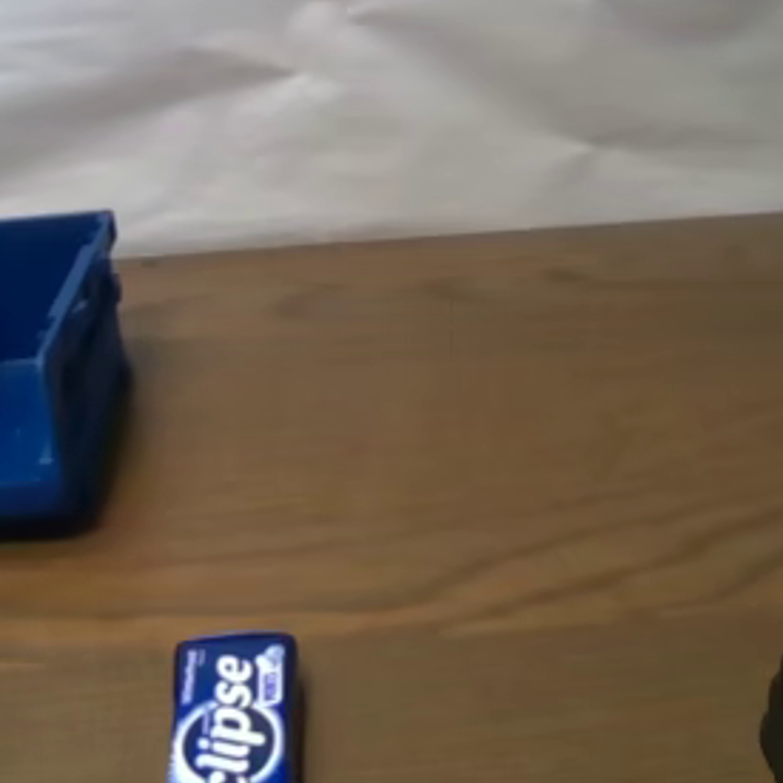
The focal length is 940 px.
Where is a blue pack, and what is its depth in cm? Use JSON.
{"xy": [237, 767], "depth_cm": 25.6}
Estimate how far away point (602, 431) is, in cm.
42.3
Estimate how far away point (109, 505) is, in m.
0.397
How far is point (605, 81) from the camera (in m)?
0.574
